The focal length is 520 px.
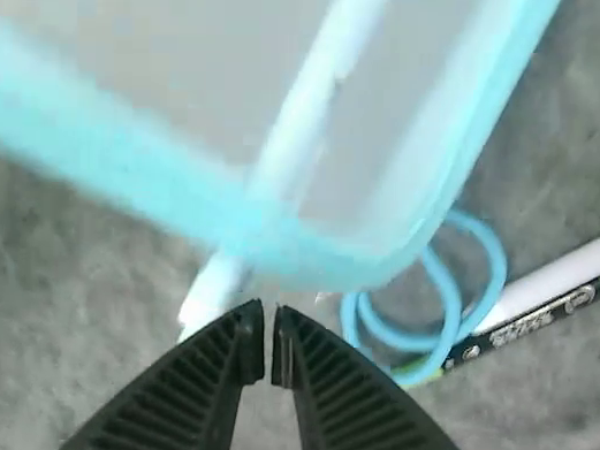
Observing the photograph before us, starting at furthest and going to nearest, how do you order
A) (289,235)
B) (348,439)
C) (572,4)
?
(572,4) > (289,235) > (348,439)

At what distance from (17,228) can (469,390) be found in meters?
0.204

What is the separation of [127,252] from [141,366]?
0.055 metres

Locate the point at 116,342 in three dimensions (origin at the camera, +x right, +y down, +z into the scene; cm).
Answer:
(-8.0, 5.1, 22.7)

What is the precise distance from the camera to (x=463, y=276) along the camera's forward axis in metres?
0.217

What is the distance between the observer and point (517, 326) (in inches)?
8.71

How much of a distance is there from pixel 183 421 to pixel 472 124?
105 millimetres

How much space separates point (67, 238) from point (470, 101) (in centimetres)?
16.0

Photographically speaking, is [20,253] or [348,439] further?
[20,253]

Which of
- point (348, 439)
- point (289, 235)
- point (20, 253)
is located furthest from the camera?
point (20, 253)

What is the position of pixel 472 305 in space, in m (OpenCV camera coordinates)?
(0.074, 0.034, 0.220)

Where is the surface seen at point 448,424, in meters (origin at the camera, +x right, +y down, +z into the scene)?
(0.069, 0.093, 0.240)

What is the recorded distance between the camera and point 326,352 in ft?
0.383

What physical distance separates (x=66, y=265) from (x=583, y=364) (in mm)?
228

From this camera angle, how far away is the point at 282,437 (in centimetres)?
24.3

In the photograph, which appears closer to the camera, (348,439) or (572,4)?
(348,439)

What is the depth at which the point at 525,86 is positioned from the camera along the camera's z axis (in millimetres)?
191

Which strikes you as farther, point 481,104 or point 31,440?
point 31,440

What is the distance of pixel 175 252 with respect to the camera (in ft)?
0.695

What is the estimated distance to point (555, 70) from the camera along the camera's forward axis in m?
0.189

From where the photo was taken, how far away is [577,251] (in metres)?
0.213

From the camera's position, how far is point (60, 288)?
0.218m

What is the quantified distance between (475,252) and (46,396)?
0.200 meters
